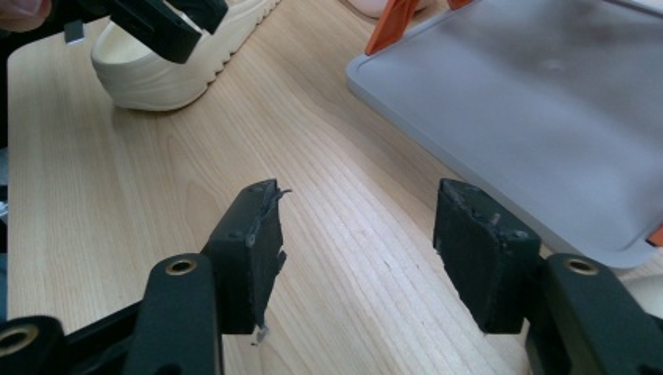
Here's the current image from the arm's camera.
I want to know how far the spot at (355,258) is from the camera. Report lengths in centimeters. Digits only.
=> 20.2
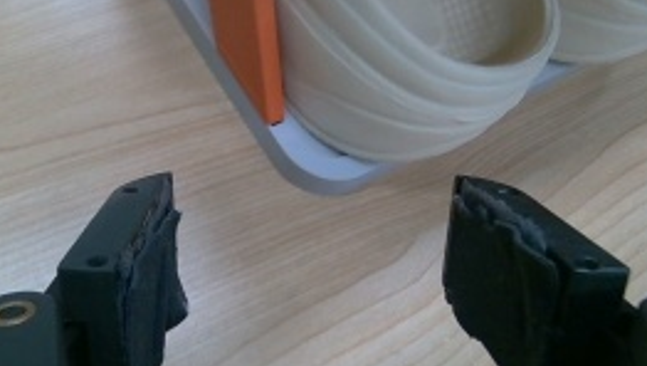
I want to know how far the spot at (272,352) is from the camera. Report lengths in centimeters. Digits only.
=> 16.7
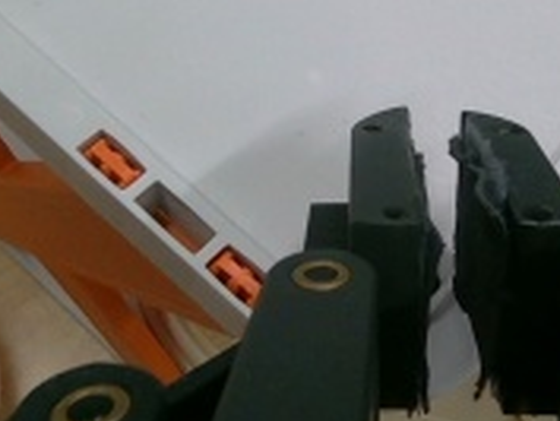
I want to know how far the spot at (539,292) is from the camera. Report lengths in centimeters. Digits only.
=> 7.6
